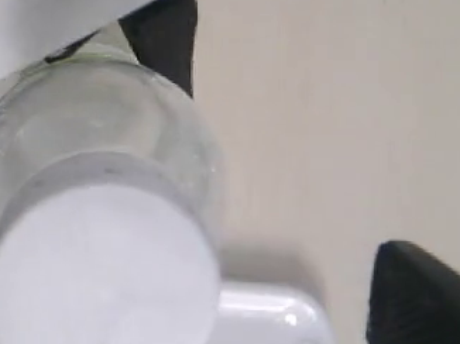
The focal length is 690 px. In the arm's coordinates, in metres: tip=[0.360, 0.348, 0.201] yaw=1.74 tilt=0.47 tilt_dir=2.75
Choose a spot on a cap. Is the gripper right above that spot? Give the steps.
Cap: pixel (99, 277)
Going straight down, the gripper lands at: (159, 294)
Offset right in the image ≈ -0.013 m
Offset up in the image ≈ 0.005 m
Image right, in the arm's axes = (cos(yaw), sin(yaw)) = (cos(1.74), sin(1.74)) = (-0.168, 0.986)
Image up, in the arm's axes = (-sin(yaw), cos(yaw)) = (-0.986, -0.168)
Move = offset right × image right + offset up × image up = -0.013 × (-0.168, 0.986) + 0.005 × (-0.986, -0.168) = (-0.003, -0.014) m
Goal = tip + move = (0.360, 0.348) + (-0.003, -0.014) = (0.357, 0.334) m
Distance to move = √((-0.003)² + (-0.014)²) = 0.014 m
Lined up (within 0.02 m)? 0.014 < 0.02, so yes
